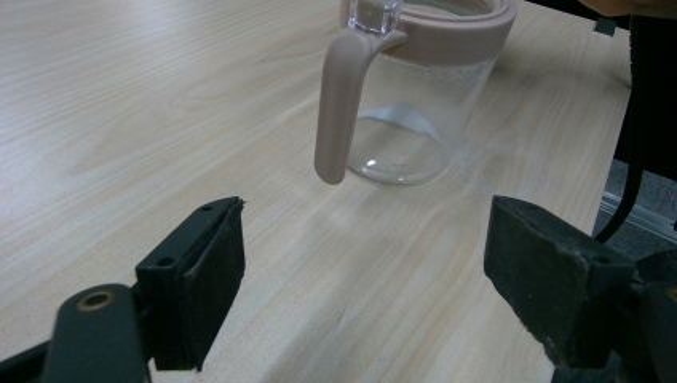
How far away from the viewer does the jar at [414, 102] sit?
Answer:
Depth: 16.4 centimetres.
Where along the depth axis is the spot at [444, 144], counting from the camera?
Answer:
I'd estimate 18.9 centimetres.
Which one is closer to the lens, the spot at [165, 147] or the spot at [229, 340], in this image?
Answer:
It's the spot at [229, 340].
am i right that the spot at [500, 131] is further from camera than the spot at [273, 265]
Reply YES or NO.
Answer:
YES
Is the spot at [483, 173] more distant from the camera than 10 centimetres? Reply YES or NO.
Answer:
YES
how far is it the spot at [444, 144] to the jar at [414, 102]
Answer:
I'd say 3.8 centimetres.
